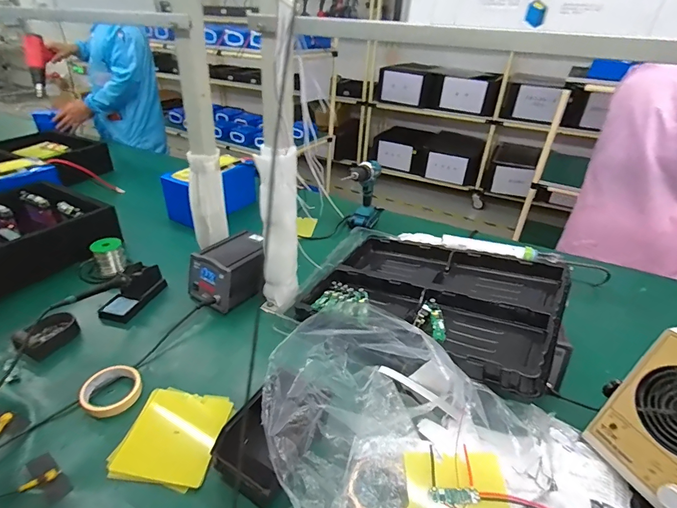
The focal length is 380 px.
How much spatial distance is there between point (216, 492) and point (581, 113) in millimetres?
2583

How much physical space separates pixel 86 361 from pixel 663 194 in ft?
5.048

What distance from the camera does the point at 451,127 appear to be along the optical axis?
2690mm

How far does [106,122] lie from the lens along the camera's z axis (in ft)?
5.515

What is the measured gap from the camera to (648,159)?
1145 mm

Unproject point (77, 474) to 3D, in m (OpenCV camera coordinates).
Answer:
(-0.361, 0.305, 0.517)

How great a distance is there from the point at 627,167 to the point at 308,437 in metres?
1.252

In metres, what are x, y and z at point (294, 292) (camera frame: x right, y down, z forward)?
(-0.098, 0.084, 0.841)

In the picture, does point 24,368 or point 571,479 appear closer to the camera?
point 571,479

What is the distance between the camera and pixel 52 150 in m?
1.376

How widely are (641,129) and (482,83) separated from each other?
1.474 metres

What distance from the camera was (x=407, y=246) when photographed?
976mm

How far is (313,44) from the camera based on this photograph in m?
2.014

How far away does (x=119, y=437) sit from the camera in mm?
571

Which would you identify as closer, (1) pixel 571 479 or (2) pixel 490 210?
(1) pixel 571 479

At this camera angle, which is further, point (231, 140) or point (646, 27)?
point (231, 140)

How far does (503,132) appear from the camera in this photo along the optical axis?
262.3cm

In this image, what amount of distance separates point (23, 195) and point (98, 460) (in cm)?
85.6

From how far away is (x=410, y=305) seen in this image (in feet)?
2.672

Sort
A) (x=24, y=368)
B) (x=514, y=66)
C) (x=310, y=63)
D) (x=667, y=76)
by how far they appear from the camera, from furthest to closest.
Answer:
(x=514, y=66), (x=310, y=63), (x=667, y=76), (x=24, y=368)

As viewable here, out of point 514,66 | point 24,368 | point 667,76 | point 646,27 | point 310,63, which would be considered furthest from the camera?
point 514,66

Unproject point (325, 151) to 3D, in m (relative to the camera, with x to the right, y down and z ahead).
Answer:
(-0.087, -0.637, 2.396)

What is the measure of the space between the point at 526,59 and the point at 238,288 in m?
2.464
